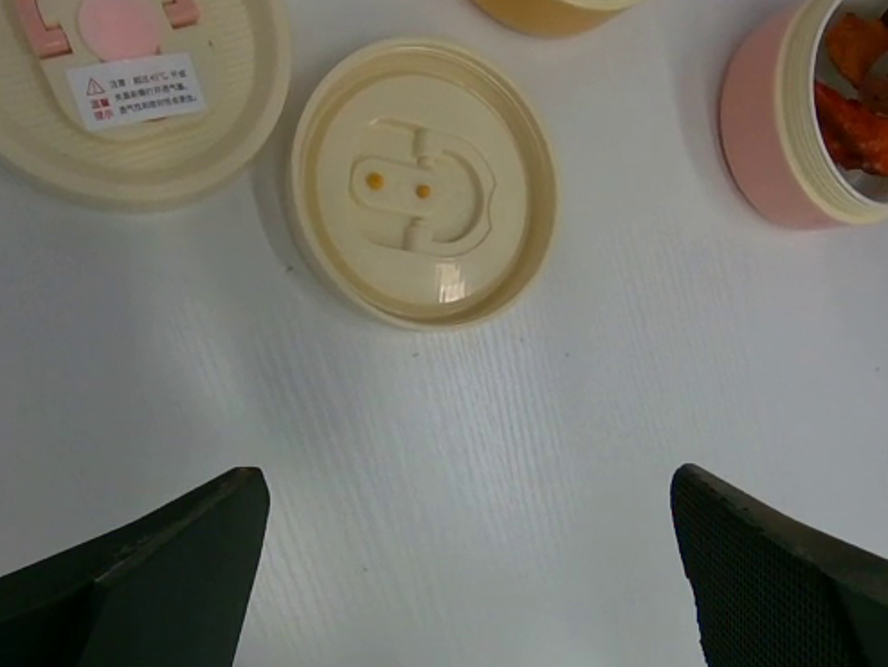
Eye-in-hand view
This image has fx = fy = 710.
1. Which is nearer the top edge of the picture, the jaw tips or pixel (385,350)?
Pixel (385,350)
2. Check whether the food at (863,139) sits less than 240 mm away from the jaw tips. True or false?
False
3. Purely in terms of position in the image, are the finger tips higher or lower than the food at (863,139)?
Lower
